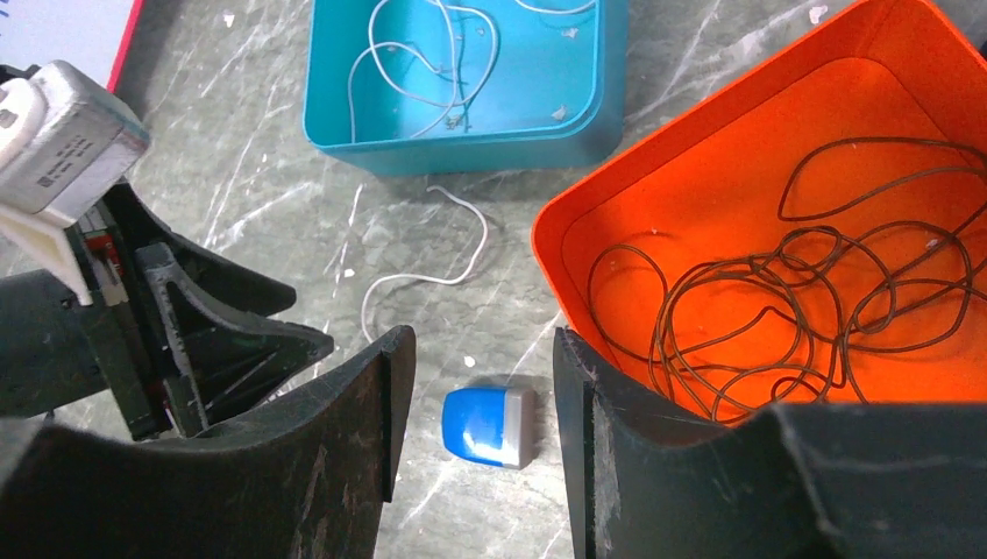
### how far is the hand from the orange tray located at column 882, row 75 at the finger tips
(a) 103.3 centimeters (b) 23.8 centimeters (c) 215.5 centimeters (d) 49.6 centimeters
(b)

